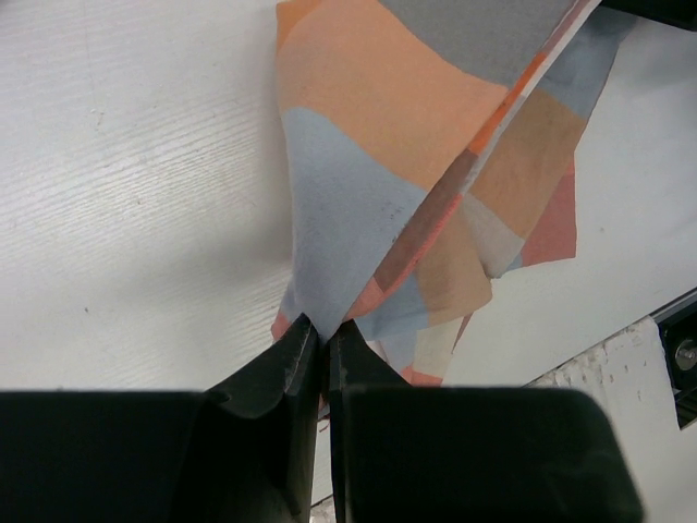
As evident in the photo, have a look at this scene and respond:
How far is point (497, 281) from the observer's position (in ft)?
1.07

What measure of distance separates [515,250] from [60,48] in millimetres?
311

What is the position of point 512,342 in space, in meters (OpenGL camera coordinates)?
(0.135, -0.059, -0.339)

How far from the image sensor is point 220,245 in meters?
0.27

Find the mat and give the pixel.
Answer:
(381, 163)

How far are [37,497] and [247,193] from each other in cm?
25.0

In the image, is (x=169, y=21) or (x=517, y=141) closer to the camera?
(x=169, y=21)

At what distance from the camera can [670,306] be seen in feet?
1.25

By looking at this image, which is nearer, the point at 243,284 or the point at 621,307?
the point at 243,284

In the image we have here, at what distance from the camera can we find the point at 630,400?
379 millimetres

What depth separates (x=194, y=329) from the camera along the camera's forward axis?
0.27 m

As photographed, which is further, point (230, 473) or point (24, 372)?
point (24, 372)

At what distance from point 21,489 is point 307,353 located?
2.84 inches

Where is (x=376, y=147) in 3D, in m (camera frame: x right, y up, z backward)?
(0.015, 0.054, -0.190)

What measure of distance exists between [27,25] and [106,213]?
0.341ft

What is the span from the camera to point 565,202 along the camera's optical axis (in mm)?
334

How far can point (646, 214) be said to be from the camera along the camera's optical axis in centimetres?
36.1

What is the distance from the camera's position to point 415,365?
306 millimetres
